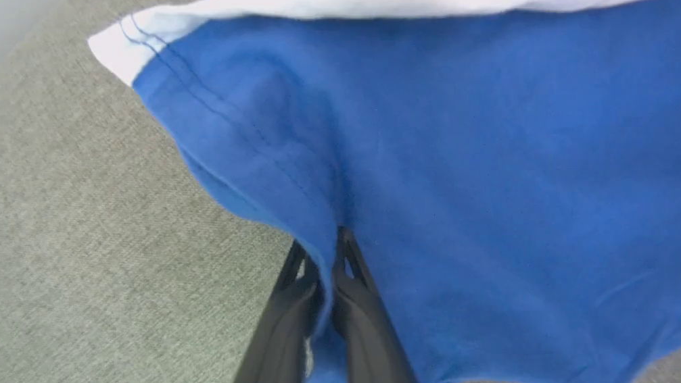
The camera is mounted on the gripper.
Question: The spot at 571,381 nearer to the lens than the spot at 80,124? (Y/N)
Answer: Y.

Question: How far does the spot at 240,27 sit from the spot at 453,44, in centimeters?
Answer: About 7.5 centimeters.

Question: What distance is there between the spot at 506,378 and the spot at 260,23, in centimeters?
Answer: About 14.4 centimeters.

Question: Give me the range from the camera to the spot at 453,44. Measure in centimeters.
Answer: About 11.5 centimeters.

Question: distance camera the spot at 260,23
Measure in centimeters.
Answer: About 11.2 centimeters.

